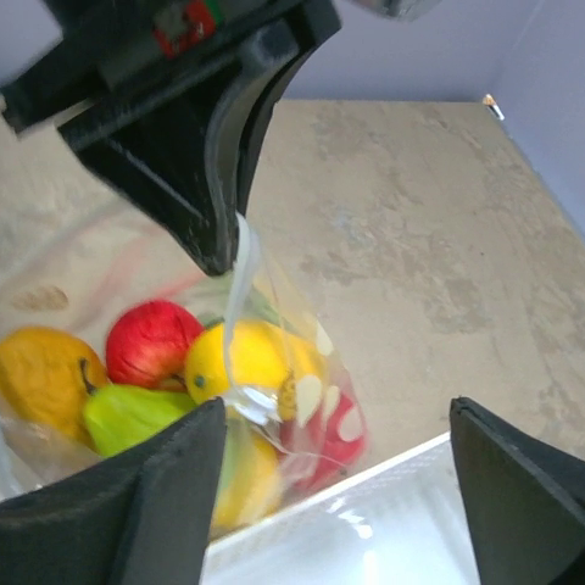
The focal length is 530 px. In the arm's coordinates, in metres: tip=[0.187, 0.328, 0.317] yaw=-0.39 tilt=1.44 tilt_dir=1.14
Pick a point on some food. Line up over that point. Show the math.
Food: pixel (32, 366)
Where the gripper would land: (216, 565)
Error right in the image ~ -0.126 m
Error up in the image ~ 0.073 m
Image right, in the arm's axes = (cos(yaw), sin(yaw)) = (cos(-0.39), sin(-0.39)) = (0.925, -0.380)
Image up, in the arm's axes = (-sin(yaw), cos(yaw)) = (0.380, 0.925)
Move = error right * image right + error up * image up = -0.126 * (0.925, -0.380) + 0.073 * (0.380, 0.925) = (-0.089, 0.115) m
New position = tip + move = (0.187, 0.328) + (-0.089, 0.115) = (0.098, 0.443) m
Length of the move = sqrt((-0.089)**2 + 0.115**2) = 0.145 m
Lined up already (within 0.02 m)? 0.145 >= 0.02, so no
